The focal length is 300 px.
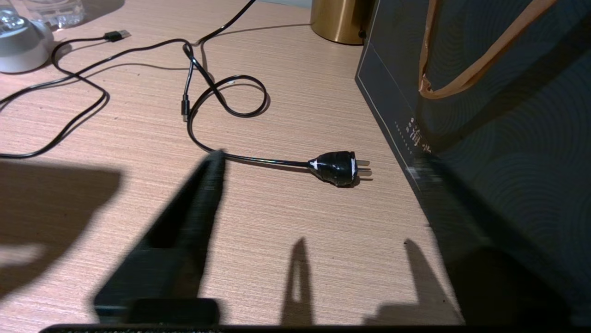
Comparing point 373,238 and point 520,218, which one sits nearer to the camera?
point 520,218

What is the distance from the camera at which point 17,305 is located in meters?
0.197

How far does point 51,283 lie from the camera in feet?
0.680

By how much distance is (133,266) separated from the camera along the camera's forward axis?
6.9 centimetres

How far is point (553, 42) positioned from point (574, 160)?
60 mm

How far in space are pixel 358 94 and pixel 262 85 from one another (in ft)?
0.404

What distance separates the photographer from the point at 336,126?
34.0 cm

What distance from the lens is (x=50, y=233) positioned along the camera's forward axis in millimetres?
230

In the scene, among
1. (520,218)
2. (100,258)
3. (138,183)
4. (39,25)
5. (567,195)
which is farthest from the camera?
(39,25)

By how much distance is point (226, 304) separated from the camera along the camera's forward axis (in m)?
0.208

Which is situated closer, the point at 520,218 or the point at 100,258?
the point at 520,218

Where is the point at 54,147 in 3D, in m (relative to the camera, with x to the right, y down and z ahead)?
(-0.235, -0.019, 0.285)

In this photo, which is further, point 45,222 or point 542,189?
point 45,222

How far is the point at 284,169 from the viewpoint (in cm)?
29.4

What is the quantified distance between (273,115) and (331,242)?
0.537 feet

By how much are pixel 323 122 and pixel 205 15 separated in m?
0.298

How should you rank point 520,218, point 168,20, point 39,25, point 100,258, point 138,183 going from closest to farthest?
point 520,218, point 100,258, point 138,183, point 39,25, point 168,20

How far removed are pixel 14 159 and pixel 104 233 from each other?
13.0 cm

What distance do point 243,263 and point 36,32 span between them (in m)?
0.376

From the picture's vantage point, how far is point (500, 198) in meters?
0.191

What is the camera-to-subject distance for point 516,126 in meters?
0.175

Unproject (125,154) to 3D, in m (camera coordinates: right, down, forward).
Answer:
(-0.167, -0.013, 0.288)

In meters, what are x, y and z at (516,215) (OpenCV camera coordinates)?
(0.135, 0.029, 0.181)
